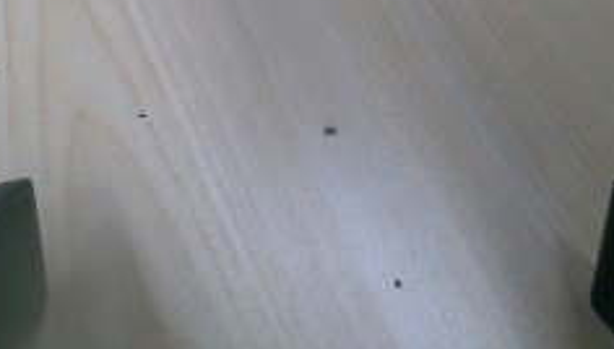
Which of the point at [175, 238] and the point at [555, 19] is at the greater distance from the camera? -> point at [555, 19]
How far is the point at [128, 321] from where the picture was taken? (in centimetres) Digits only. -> 9.3
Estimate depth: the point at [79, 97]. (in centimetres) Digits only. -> 11.2
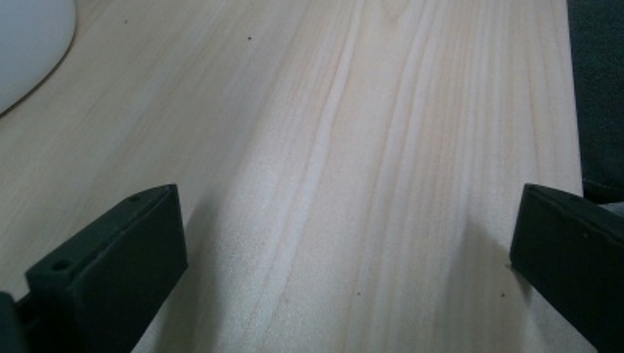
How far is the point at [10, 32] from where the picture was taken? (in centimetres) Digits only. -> 10.8
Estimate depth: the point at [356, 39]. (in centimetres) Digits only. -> 13.7
